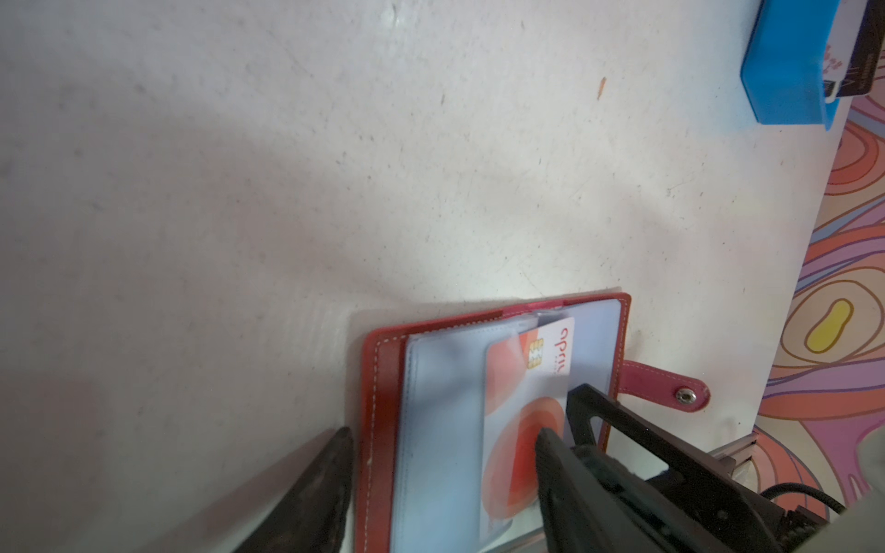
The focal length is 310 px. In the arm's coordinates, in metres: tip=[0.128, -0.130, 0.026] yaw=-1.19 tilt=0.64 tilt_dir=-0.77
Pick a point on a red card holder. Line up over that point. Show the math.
Red card holder: at (640, 381)
Spot straight below the gripper: (420, 425)
Offset right in the image ≈ 0.138 m
Offset up in the image ≈ -0.026 m, ignoring height (the point only appears above the landing spot because of the viewpoint)
Image right, in the arm's axes = (cos(yaw), sin(yaw)) = (cos(-1.19), sin(-1.19)) = (0.372, -0.928)
Image up, in the arm's axes = (-sin(yaw), cos(yaw)) = (0.928, 0.372)
Move = offset right × image right + offset up × image up = 0.138 × (0.372, -0.928) + (-0.026) × (0.928, 0.372) = (0.027, -0.138) m
Target = tip + move = (0.128, -0.130) + (0.027, -0.138) = (0.155, -0.268) m
Distance to move = √(0.027² + (-0.138)²) = 0.141 m
Lined up before moving (within 0.02 m)? 0.141 ≥ 0.02, so no
